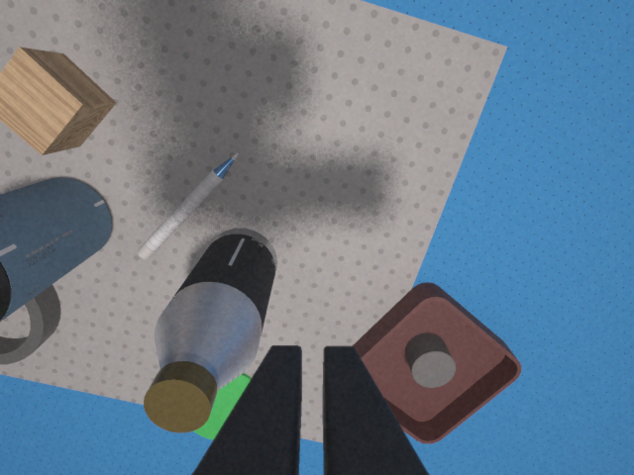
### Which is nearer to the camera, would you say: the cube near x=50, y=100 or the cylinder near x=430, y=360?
The cube.

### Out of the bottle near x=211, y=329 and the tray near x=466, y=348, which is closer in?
The bottle.

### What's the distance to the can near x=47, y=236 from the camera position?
About 247 millimeters.

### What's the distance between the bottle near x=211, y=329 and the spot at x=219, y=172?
About 137 millimeters.

